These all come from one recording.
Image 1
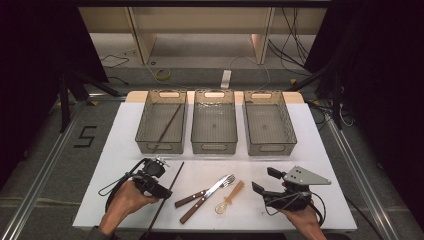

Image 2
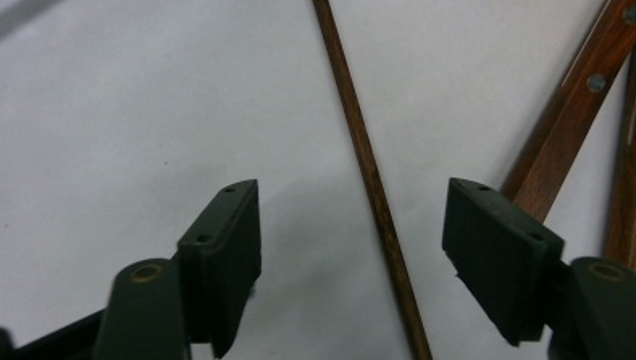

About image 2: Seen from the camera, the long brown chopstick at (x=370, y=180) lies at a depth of 0.124 meters.
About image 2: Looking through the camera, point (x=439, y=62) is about 0.125 meters away.
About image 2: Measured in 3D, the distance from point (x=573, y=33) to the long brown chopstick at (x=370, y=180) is 0.094 meters.
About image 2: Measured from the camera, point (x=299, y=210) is 0.124 meters away.
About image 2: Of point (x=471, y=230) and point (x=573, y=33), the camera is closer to point (x=471, y=230).
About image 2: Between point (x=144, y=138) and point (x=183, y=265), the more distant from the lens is point (x=144, y=138).
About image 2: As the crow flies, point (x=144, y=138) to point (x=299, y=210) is 0.060 meters.
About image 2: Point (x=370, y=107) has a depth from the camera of 0.124 meters.
